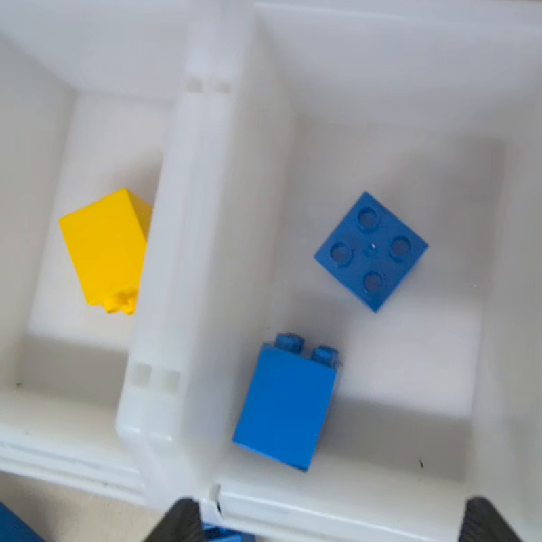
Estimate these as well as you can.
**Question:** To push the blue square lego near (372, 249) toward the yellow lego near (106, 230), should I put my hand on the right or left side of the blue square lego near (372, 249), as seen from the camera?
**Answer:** right

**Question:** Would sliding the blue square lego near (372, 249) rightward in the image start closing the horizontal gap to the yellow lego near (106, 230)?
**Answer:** no

